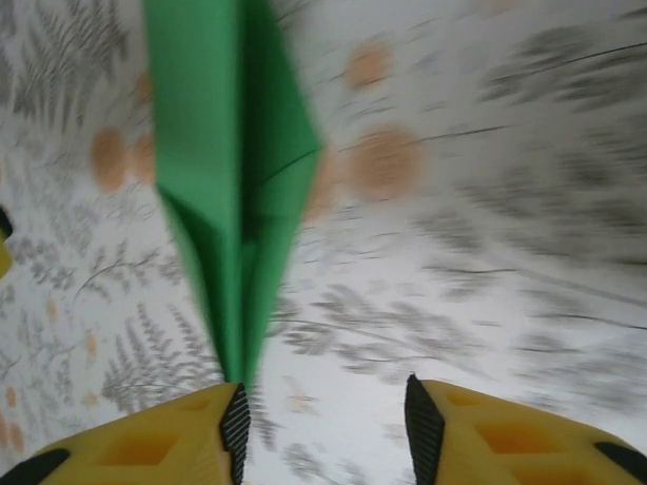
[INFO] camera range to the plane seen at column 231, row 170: 0.178 meters
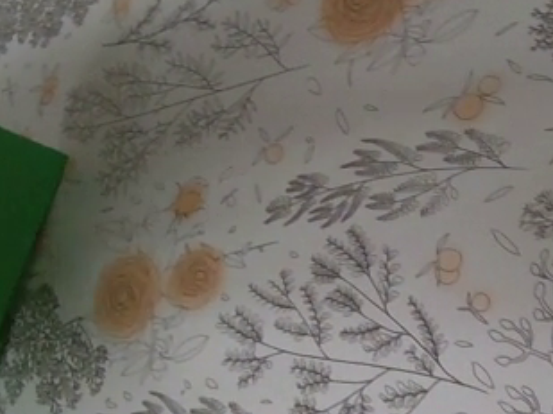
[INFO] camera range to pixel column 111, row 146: 0.378 meters
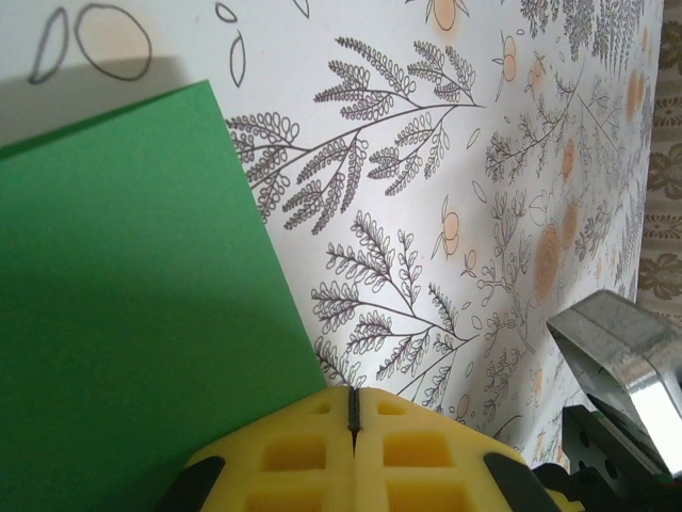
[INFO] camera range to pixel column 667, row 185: 0.491 meters
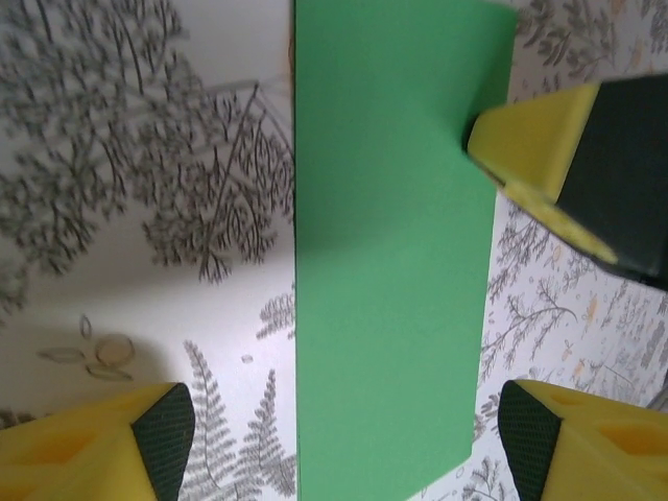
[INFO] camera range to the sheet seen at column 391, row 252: 0.136 meters
